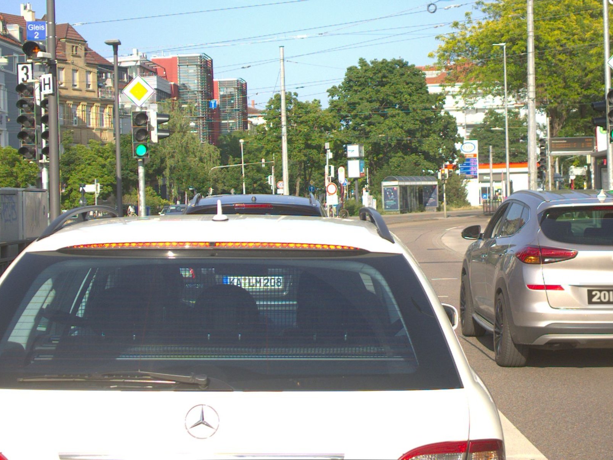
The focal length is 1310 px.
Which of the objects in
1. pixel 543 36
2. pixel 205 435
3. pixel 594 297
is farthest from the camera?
pixel 543 36

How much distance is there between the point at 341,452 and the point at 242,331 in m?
0.44

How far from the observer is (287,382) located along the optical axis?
3344 mm

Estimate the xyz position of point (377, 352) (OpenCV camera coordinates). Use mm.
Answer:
(194, 332, 3594)

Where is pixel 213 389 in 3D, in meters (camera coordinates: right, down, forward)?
(-0.23, 0.40, 3.31)

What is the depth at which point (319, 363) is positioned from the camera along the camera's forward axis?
12.6 ft

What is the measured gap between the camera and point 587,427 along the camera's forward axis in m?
9.07

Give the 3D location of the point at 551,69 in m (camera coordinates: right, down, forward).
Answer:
(12.91, -8.39, 69.09)

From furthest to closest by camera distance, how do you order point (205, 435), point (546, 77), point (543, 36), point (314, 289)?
point (546, 77) → point (543, 36) → point (314, 289) → point (205, 435)

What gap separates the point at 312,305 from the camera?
12.1 ft

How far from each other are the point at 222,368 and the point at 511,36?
2628 inches

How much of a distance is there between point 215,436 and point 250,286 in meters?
0.54

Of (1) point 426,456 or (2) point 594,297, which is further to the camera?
(2) point 594,297

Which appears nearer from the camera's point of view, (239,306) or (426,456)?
(426,456)

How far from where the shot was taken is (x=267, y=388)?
333 cm

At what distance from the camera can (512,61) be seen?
69.0m

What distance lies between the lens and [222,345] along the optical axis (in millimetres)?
3421

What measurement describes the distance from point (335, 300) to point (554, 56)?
226 feet

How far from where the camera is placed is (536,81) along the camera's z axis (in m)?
71.3

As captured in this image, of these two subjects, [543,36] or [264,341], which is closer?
[264,341]

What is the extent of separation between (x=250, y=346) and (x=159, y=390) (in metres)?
0.25

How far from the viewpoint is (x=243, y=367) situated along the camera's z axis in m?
3.42

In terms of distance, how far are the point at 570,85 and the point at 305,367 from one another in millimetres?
66235
